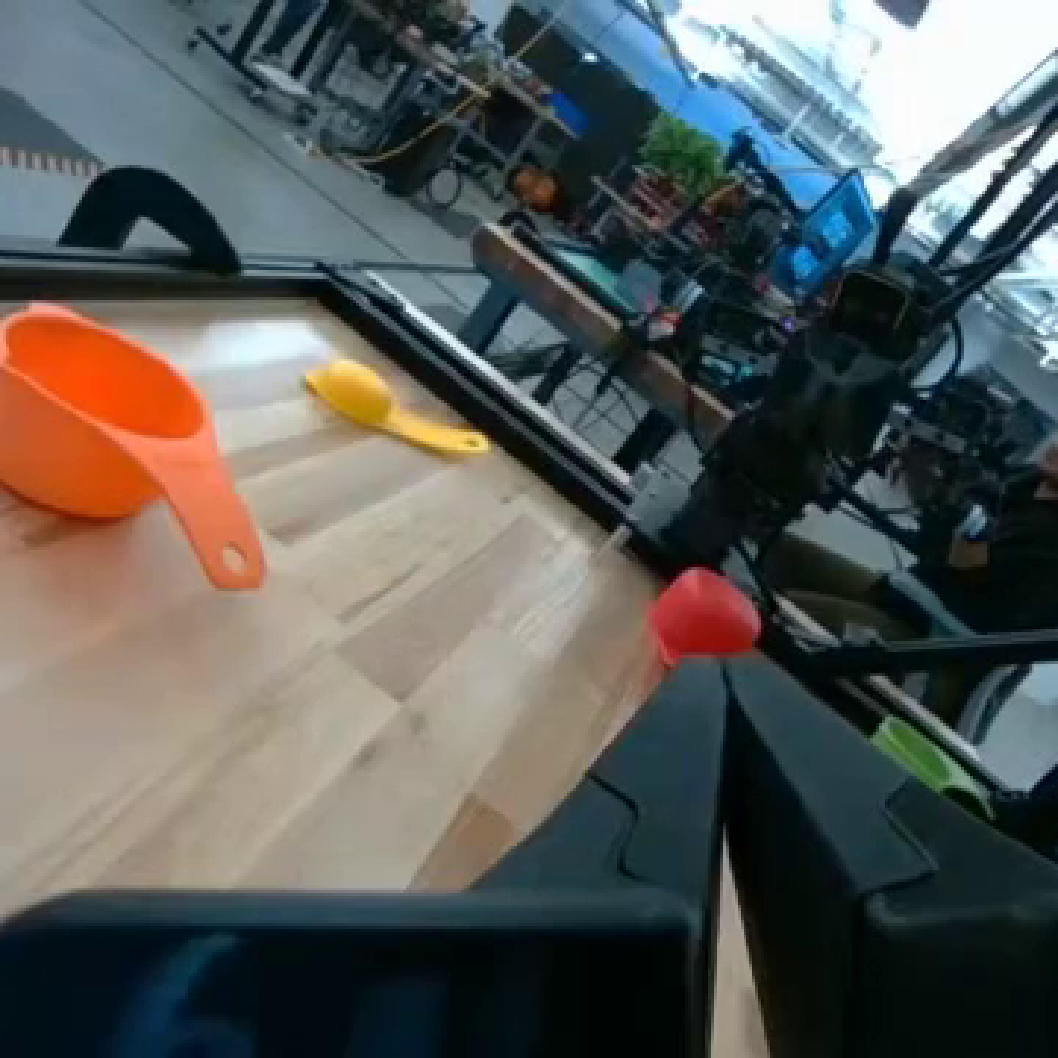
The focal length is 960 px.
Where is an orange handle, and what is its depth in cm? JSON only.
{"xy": [180, 465], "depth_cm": 35.3}
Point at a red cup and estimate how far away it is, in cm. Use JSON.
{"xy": [703, 615], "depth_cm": 64.6}
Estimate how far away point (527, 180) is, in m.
5.615
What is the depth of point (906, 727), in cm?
74.8
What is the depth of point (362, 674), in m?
0.405
